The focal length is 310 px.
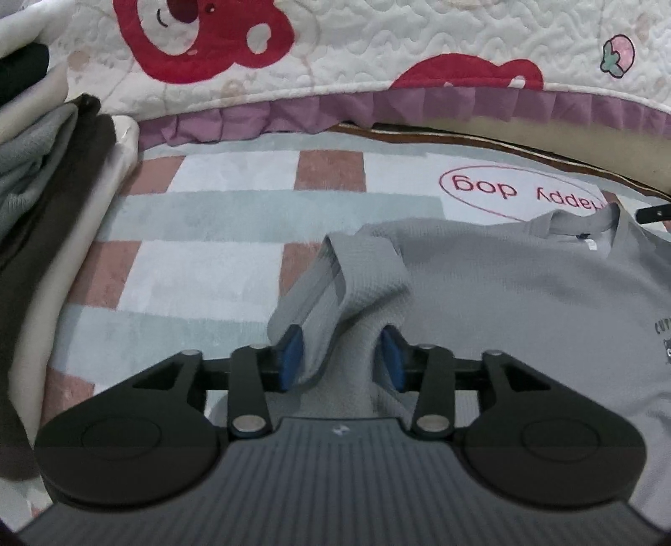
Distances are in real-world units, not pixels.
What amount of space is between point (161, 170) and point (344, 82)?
229 mm

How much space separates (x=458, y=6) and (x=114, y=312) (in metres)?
0.436

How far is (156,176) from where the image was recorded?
0.985 ft

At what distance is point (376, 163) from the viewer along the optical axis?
317 millimetres

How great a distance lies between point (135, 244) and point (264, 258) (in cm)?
13.0

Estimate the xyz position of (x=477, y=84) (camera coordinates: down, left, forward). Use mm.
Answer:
(-204, -159, 292)

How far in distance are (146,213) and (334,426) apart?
0.293m

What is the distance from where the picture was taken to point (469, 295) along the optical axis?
0.187 meters

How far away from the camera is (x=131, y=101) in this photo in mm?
290

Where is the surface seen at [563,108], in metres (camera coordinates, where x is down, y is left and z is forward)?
(-0.197, -0.289, 0.289)

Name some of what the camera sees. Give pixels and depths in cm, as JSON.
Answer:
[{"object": "purple frill", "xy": [377, 109], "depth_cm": 33.2}, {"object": "grey knit sweater", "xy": [524, 303], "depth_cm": 18.5}, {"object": "checked rug", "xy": [201, 273], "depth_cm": 23.2}]

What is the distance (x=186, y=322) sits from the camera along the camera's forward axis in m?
0.208

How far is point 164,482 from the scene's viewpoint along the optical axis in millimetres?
38

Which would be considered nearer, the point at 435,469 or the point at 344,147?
the point at 435,469

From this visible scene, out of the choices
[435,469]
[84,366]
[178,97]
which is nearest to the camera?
[435,469]

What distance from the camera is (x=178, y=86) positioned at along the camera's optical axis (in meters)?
0.296

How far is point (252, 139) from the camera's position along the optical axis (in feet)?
1.108

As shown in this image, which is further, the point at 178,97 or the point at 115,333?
the point at 178,97
